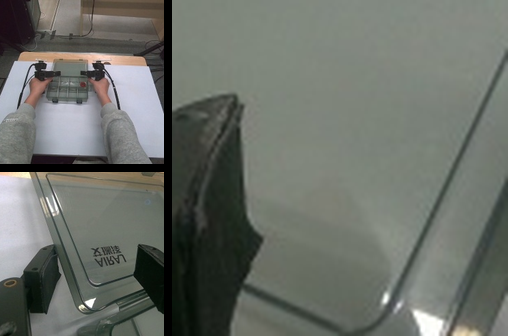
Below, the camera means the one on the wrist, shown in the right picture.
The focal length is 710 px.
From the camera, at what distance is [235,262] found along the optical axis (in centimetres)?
9.3

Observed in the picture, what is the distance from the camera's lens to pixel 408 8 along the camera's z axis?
0.435ft

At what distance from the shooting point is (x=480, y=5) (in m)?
0.127

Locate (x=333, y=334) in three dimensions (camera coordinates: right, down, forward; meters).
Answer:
(-0.001, 0.024, 0.104)

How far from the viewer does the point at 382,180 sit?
0.402ft

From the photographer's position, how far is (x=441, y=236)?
103mm

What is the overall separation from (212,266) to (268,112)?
0.203 ft

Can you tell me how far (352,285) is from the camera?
107 mm

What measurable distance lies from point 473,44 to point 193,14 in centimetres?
7.5

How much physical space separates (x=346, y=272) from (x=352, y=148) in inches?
1.11

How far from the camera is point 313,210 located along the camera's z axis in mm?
121

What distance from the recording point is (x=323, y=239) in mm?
114

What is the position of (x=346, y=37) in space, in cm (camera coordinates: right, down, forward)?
(0.1, -2.5, 13.7)

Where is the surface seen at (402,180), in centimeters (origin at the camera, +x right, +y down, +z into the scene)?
(1.0, 0.2, 11.7)

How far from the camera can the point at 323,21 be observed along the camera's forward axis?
0.143 meters
